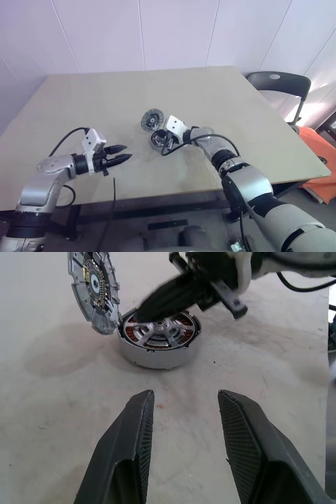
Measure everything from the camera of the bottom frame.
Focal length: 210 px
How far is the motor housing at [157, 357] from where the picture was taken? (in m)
Around 0.197 metres

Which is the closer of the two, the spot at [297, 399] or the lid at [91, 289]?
The lid at [91, 289]

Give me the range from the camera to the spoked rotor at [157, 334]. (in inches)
Around 8.3 inches

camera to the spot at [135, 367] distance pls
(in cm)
Around 21.0 centimetres

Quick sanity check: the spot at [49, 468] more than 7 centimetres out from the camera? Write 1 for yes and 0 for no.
1

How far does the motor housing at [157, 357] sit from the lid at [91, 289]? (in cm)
Around 8.1 centimetres

